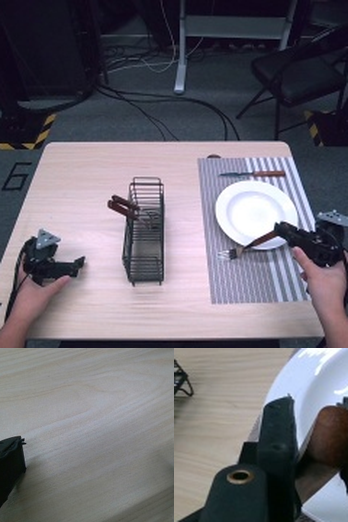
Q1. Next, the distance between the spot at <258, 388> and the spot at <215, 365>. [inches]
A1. 3.7

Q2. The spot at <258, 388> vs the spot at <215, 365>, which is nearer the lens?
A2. spot at <258, 388>

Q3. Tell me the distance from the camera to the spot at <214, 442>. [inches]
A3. 13.1

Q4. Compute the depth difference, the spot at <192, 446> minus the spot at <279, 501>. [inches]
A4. 10.4

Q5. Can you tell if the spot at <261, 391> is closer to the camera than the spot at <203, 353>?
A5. yes

